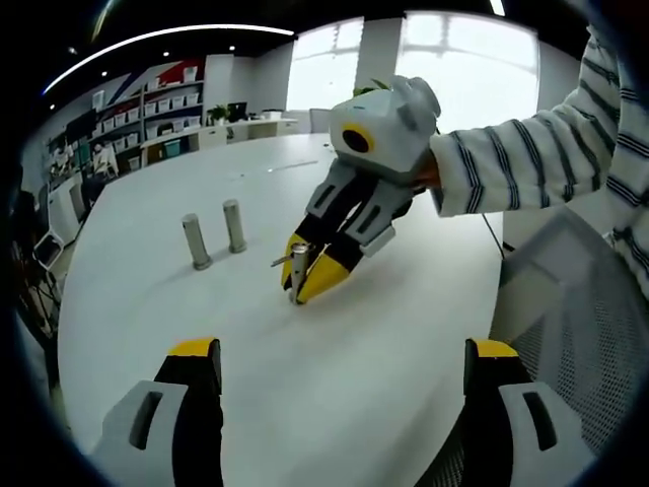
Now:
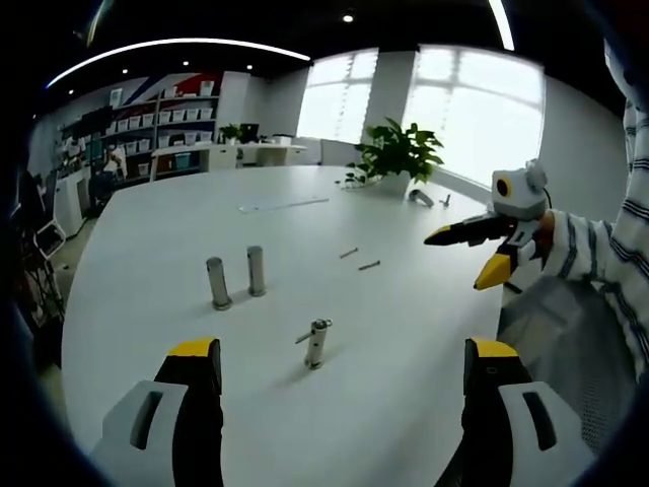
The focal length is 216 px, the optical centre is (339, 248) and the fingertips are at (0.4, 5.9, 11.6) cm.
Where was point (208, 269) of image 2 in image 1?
[184, 227]
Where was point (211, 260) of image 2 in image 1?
[186, 217]
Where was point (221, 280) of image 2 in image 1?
[199, 239]
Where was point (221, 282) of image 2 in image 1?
[199, 241]
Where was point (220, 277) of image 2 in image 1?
[198, 236]
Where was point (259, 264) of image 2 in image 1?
[236, 219]
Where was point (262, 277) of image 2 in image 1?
[240, 232]
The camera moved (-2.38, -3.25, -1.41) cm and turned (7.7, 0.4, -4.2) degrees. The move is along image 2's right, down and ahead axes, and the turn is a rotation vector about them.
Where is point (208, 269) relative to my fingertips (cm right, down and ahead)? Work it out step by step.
Match in image 1: (184, 227)
Lens distortion: too large to triangulate
Depth ≈ 20.1 cm
Right of the camera ≈ -14.1 cm
Down from the camera ≈ 2.3 cm
From the fingertips = (right, down, depth) - fingertips = (-14.1, 2.3, 20.1) - (0.4, 5.9, 11.6) = (-14.5, -3.6, 8.5) cm
Is that point where the fingertips would close? no
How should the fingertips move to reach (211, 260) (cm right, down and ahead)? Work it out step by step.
Match in image 1: (186, 217)
Lens distortion: too large to triangulate
Depth ≈ 20.8 cm
Right of the camera ≈ -14.1 cm
Down from the camera ≈ 1.3 cm
From the fingertips = (right, down, depth) - fingertips = (-14.1, 1.3, 20.8) - (0.4, 5.9, 11.6) = (-14.5, -4.6, 9.2) cm
Is that point where the fingertips would close? no
